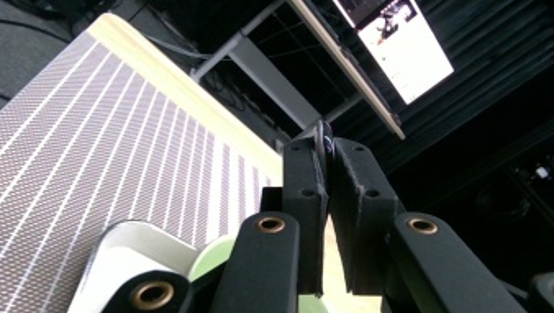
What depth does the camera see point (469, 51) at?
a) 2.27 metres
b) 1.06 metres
a
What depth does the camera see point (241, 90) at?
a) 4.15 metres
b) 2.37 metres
b
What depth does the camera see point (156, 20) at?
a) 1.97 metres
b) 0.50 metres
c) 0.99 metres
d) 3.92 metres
a
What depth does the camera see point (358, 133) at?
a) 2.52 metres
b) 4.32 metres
a
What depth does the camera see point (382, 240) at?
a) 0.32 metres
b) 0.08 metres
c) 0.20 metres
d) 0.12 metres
b
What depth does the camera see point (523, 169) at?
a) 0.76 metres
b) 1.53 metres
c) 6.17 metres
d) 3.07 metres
b
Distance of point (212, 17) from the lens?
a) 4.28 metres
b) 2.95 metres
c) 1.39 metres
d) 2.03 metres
d
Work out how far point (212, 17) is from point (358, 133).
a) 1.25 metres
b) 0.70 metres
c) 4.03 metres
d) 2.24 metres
a
